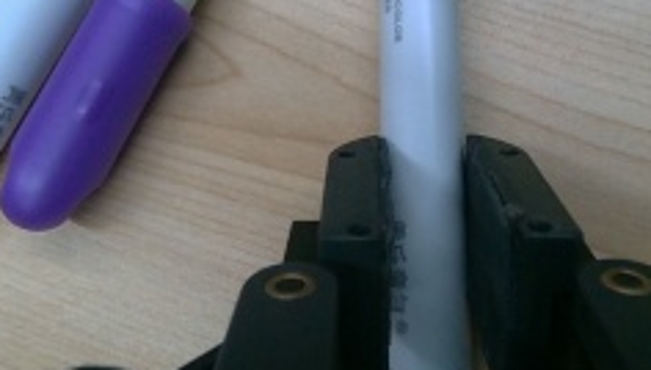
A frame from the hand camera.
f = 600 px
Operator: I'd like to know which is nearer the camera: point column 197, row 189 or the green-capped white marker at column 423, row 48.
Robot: the green-capped white marker at column 423, row 48
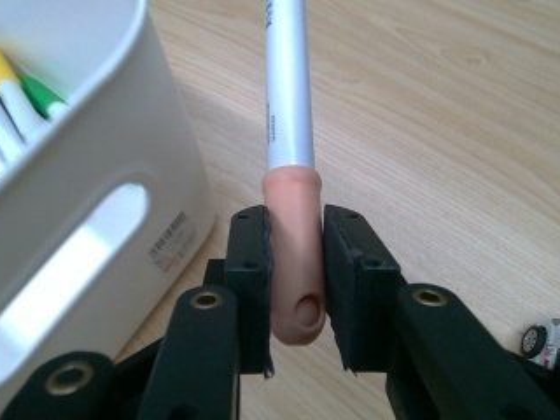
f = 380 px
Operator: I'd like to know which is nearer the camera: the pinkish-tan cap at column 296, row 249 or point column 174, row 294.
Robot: the pinkish-tan cap at column 296, row 249
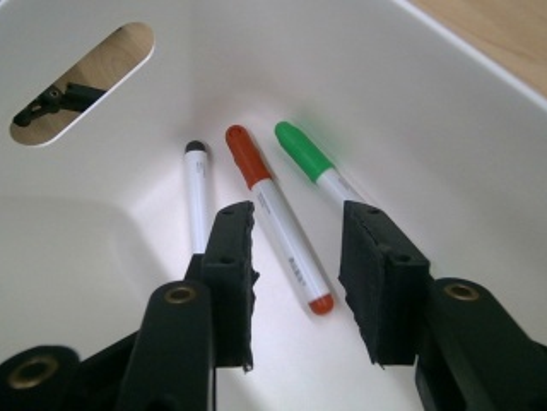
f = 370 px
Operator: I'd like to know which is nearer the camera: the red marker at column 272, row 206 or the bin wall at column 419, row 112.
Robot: the bin wall
